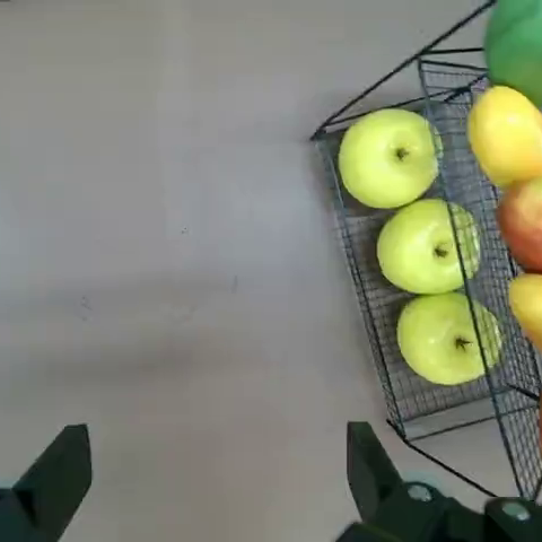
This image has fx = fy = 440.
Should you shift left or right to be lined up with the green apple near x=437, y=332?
Right.
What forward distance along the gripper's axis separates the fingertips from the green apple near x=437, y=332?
32.8 centimeters.
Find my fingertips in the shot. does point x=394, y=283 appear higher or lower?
Higher.
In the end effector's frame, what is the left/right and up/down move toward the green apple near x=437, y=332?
22.1 centimeters to the right, 5.0 centimeters down.
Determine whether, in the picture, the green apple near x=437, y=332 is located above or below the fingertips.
Above.
